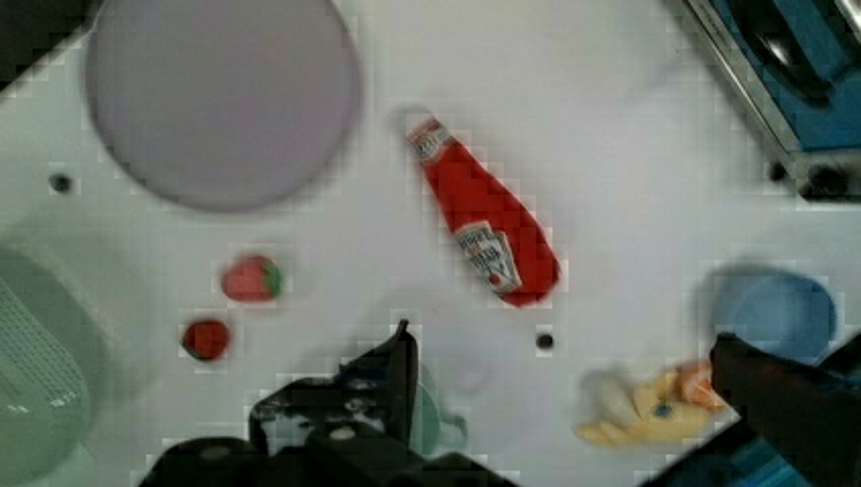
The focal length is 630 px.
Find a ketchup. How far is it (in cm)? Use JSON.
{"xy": [494, 228], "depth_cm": 50.0}
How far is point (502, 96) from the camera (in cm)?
52.8
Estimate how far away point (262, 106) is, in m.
0.49
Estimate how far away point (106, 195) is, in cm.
51.8
